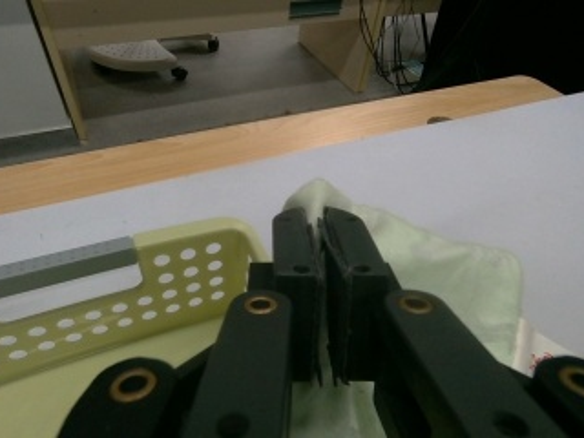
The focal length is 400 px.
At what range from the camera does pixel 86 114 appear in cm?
143.0

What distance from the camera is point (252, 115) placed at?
152.1cm

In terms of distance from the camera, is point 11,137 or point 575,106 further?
point 11,137

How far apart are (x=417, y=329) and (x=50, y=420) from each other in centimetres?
23.9

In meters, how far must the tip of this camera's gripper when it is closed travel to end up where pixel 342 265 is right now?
0.03

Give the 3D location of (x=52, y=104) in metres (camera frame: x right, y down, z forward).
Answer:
(-0.749, -0.356, 1.195)

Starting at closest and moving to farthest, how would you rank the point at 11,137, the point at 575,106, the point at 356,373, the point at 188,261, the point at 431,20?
the point at 356,373
the point at 188,261
the point at 575,106
the point at 11,137
the point at 431,20

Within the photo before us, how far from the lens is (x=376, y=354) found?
7.9cm

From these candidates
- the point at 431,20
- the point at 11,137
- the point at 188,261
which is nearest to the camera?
the point at 188,261

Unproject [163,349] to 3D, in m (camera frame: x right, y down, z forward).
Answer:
(-0.084, 0.085, 0.254)

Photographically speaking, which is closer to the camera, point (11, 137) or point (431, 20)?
point (11, 137)

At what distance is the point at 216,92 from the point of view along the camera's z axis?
1.61 m

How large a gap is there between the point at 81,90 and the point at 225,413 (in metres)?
1.78

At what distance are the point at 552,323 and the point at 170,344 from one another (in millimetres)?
279

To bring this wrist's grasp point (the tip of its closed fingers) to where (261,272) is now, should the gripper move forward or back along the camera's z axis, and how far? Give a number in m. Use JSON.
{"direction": "back", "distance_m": 0.023}

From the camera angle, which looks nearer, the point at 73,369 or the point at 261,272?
the point at 261,272

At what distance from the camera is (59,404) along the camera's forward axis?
0.734 feet

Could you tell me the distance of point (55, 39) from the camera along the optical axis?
110.9 centimetres

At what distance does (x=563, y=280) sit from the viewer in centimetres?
33.5

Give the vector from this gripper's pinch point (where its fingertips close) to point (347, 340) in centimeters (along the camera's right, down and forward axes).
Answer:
(0.7, 1.7, -3.4)

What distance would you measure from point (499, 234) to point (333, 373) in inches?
13.01

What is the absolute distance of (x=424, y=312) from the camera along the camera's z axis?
0.07 m

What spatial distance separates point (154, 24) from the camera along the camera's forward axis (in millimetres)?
1215

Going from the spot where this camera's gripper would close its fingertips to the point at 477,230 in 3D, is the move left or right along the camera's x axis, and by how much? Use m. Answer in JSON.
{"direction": "right", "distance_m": 0.163}

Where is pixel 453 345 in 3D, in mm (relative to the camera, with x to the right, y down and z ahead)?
(25, 19, 62)

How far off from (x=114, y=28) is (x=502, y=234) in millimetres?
1234

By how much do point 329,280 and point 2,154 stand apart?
4.838ft
